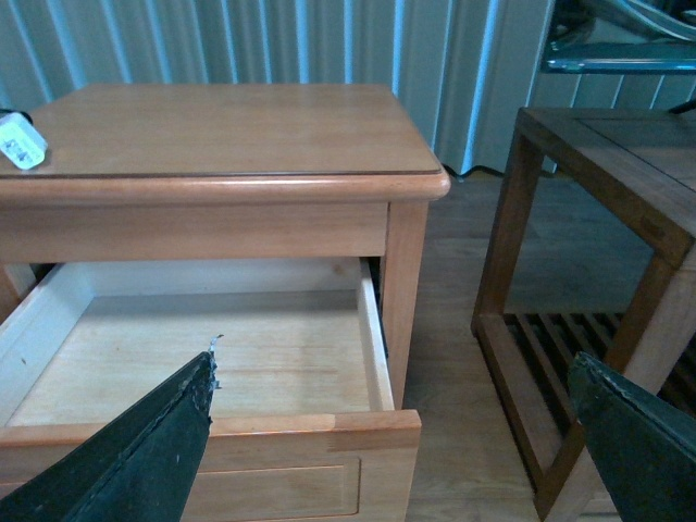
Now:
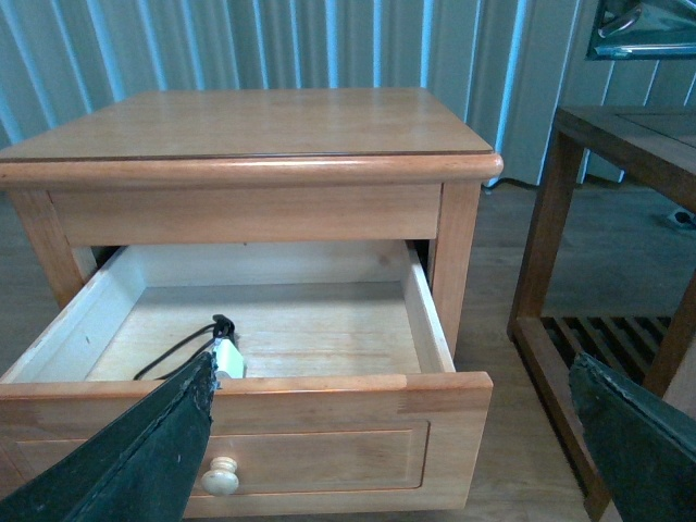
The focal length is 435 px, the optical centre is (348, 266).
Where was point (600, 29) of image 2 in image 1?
[553, 42]
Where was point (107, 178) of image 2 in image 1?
[34, 198]
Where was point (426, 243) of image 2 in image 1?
[376, 258]
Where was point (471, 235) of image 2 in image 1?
[419, 252]
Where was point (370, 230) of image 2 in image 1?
[316, 247]
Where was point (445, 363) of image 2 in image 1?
[383, 392]
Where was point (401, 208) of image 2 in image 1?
[347, 226]
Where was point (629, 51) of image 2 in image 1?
[581, 65]
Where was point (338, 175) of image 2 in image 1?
[280, 195]
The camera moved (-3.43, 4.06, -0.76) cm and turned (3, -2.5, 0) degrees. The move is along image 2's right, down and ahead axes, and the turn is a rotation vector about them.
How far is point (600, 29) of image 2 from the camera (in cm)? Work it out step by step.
Match in image 1: (553, 42)
Lens distortion: small
Corrected for the turn = (553, 42) rotated by (-3, 2.5, 0) degrees = (571, 66)
Parallax in y = 66 - 29 = 37 px
Pixels from centre = 66 - 266 = -200 px
Depth = (focal length × move down - pixels from centre × move ahead) / parallax = (435 × 4.06 - (-200) × (-0.76)) / 37 = (1766.1 - 152) / 37 = 1614.1 / 37 = 43.6 cm
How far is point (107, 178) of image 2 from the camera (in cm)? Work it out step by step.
Match in image 1: (34, 198)
Lens distortion: small
Corrected for the turn = (34, 198) rotated by (-3, 2.5, 0) degrees = (64, 223)
Parallax in y = 223 - 178 = 45 px
Pixels from centre = 223 - 266 = -43 px
Depth = (focal length × move down - pixels from centre × move ahead) / parallax = (435 × 4.06 - (-43) × (-0.76)) / 45 = (1766.1 - 32.68) / 45 = 1733.42 / 45 = 38.5 cm
